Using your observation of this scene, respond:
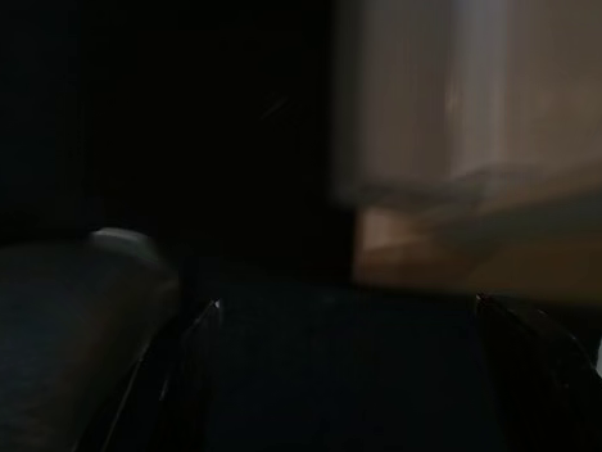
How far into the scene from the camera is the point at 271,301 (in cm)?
65.5

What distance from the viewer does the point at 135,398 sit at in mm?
76

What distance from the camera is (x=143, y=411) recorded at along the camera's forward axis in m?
0.07

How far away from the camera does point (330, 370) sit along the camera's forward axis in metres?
0.67

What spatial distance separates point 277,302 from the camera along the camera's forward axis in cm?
65.6

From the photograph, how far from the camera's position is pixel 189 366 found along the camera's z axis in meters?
0.09

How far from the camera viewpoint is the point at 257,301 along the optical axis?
652 millimetres

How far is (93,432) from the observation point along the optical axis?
72 mm

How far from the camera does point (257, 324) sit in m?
0.65
